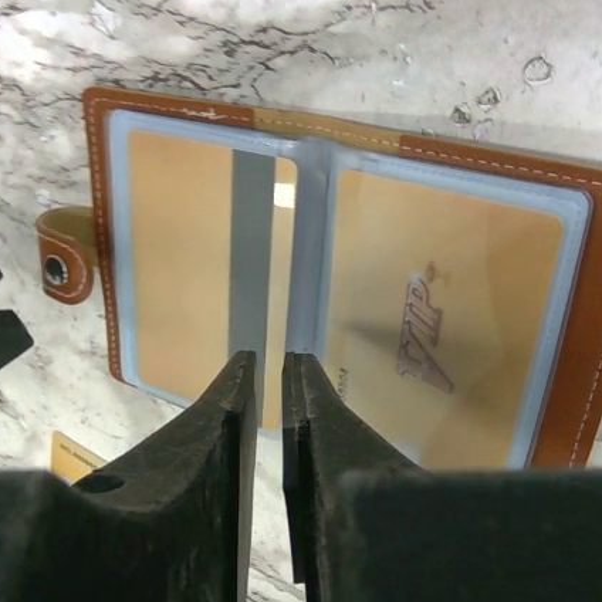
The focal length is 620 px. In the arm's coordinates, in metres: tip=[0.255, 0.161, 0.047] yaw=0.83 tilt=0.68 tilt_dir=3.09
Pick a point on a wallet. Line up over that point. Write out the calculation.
Wallet: at (428, 259)
Going straight down, the gripper lands at: (320, 322)
Offset right in the image: about 0.029 m
Offset up in the image: about 0.022 m
Image right, in the arm's axes = (cos(yaw), sin(yaw)) = (cos(0.83), sin(0.83)) = (0.675, 0.738)
Image up, in the arm's axes = (-sin(yaw), cos(yaw)) = (-0.738, 0.675)
Move = offset right * image right + offset up * image up = 0.029 * (0.675, 0.738) + 0.022 * (-0.738, 0.675) = (0.003, 0.036) m
Goal = tip + move = (0.255, 0.161) + (0.003, 0.036) = (0.258, 0.197) m
Distance to move = sqrt(0.003^2 + 0.036^2) = 0.036 m
Lined up to begin with (within 0.02 m)? 0.036 >= 0.02, so no
